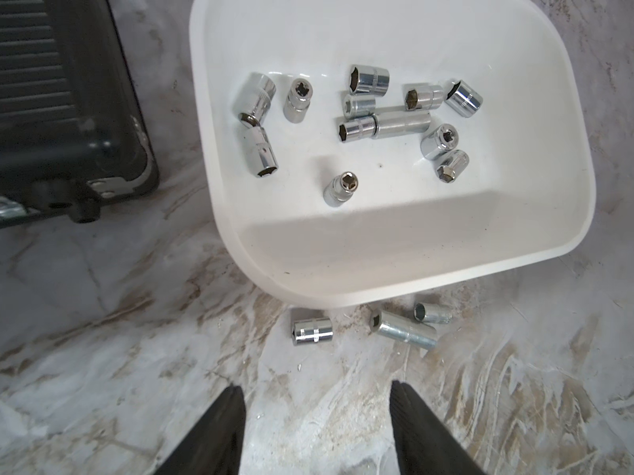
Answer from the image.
Q1. Is the hand placed to the left of the small socket seen at (453, 165)? Yes or no?
A1. Yes

Q2. gripper too close to the short chrome socket seen at (369, 78). which way should it move sideways, left or right?
A2. Left

Q3. For reaching the short chrome socket seen at (369, 78), does the small socket seen at (453, 165) go up or down in the picture?
A3. Up

